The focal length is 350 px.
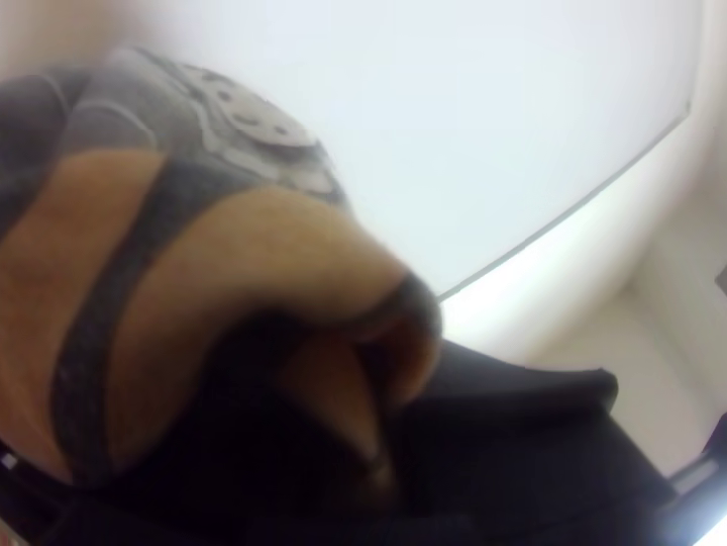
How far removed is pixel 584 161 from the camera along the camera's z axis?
45.7 cm

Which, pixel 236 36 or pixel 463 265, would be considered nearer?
pixel 236 36

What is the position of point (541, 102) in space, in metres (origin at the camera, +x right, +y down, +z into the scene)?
(0.216, -0.198, 0.339)

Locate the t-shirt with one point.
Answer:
(72,274)

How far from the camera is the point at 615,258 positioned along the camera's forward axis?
869mm

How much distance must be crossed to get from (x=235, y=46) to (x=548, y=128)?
1.245 feet

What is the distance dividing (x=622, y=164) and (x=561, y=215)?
18.7 centimetres

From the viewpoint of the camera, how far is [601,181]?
0.522 m

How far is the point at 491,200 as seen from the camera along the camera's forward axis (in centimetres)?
43.6

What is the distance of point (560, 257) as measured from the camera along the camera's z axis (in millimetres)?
668

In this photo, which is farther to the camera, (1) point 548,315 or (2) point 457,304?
(1) point 548,315

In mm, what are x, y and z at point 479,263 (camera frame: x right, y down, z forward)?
(187, -13, 541)

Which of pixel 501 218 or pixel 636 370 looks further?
pixel 636 370

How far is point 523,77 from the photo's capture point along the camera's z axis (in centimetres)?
30.4

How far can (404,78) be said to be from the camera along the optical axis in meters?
0.267

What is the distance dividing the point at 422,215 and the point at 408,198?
0.129ft

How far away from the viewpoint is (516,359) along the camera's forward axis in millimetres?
1120

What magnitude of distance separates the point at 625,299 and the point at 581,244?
886mm
